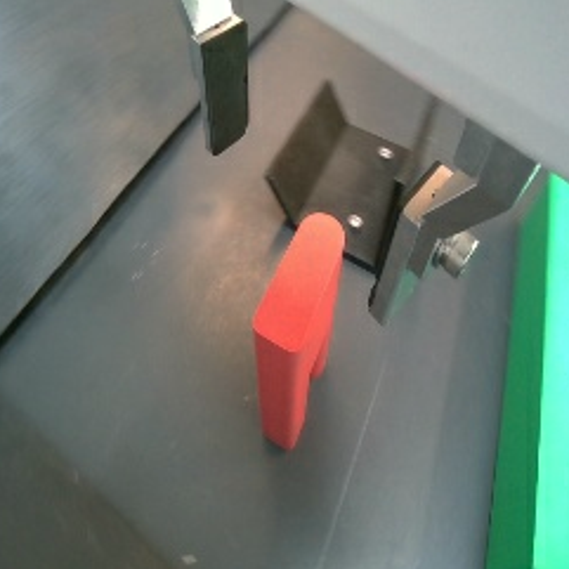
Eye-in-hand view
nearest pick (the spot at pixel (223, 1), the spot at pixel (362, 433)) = The spot at pixel (223, 1).
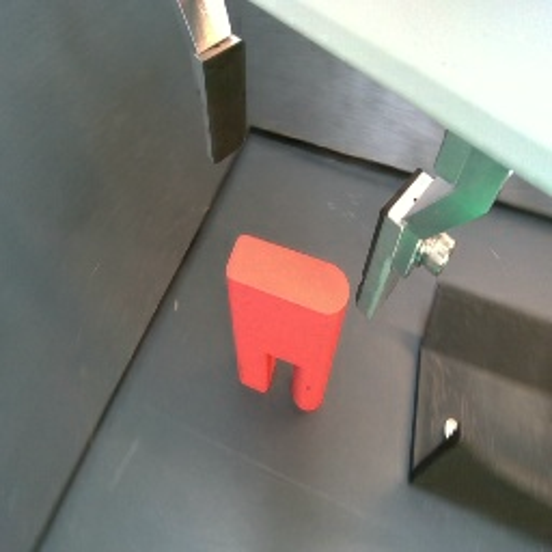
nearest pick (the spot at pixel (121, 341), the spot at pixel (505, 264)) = The spot at pixel (121, 341).
